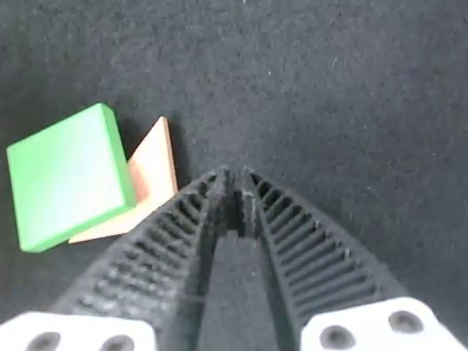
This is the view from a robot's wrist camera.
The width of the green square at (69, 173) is 3.6 cm.
